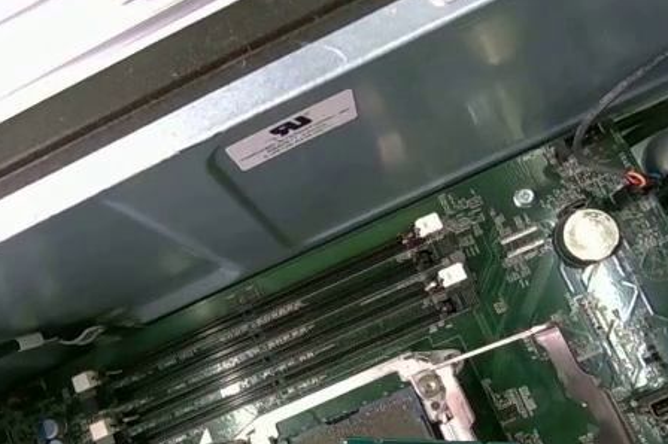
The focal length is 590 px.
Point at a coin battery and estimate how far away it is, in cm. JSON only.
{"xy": [588, 234], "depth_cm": 21.9}
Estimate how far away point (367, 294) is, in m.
0.234
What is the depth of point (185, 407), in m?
0.242
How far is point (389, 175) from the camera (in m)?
0.192
